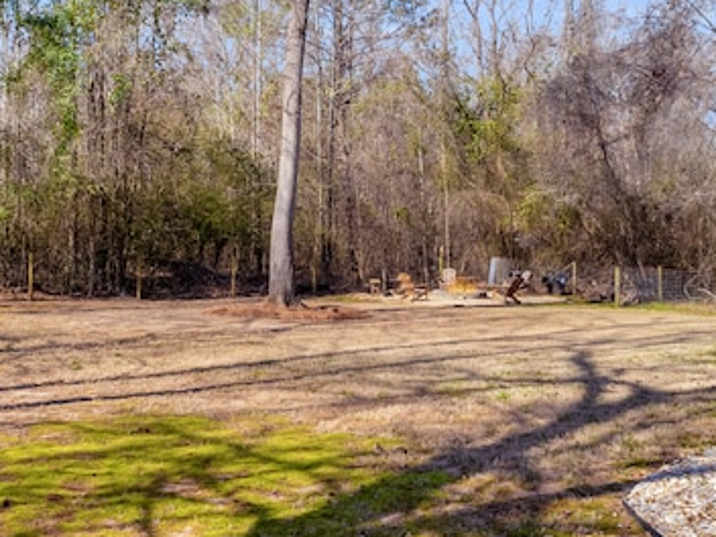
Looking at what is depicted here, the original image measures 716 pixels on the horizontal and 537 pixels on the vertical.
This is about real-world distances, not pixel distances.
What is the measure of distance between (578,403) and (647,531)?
8.87ft

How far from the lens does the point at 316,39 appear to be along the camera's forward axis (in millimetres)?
22739

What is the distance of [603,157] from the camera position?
20.2m

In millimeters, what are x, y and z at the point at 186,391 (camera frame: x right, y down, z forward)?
(-1459, 1045, 6763)

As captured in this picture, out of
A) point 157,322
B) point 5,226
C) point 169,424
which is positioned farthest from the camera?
point 5,226

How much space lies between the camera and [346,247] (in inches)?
877

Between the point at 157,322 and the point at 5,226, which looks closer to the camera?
the point at 157,322

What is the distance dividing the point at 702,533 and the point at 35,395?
4.85 metres

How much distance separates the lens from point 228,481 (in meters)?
4.34

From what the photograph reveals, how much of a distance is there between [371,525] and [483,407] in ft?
8.77

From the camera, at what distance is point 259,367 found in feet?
26.7

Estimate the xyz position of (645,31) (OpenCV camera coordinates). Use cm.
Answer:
(656, -549, 1929)

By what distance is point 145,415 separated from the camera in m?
5.81

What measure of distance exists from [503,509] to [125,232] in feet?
51.1

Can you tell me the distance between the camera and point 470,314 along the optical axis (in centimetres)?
1520

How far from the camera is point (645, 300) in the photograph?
737 inches

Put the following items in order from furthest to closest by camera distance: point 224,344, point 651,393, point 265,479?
point 224,344 > point 651,393 > point 265,479

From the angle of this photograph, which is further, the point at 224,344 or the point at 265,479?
the point at 224,344

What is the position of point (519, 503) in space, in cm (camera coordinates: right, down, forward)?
(76, 113, 413)

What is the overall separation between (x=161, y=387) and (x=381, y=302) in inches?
441

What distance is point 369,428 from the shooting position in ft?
18.3

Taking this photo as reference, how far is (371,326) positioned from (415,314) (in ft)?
8.37

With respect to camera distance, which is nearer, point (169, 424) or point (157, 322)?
point (169, 424)
